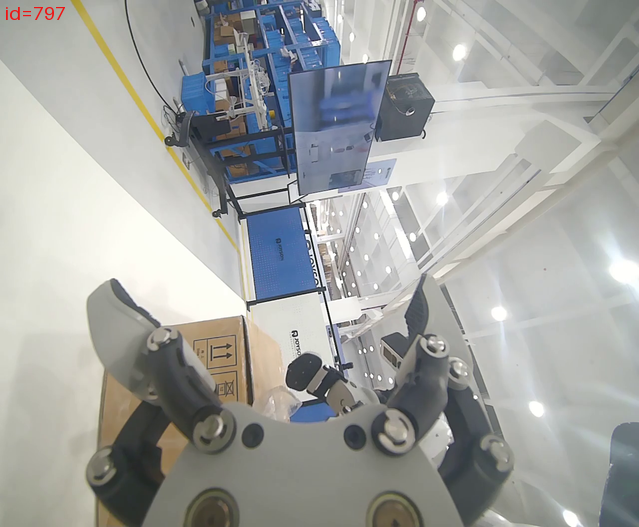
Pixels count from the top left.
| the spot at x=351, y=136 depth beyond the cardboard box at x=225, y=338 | 2.1 m |
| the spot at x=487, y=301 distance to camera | 4.4 m |
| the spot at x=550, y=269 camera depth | 3.5 m |
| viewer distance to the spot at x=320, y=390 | 0.3 m |
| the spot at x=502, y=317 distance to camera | 4.2 m |
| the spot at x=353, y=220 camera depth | 5.9 m |
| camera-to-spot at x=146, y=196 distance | 1.5 m |
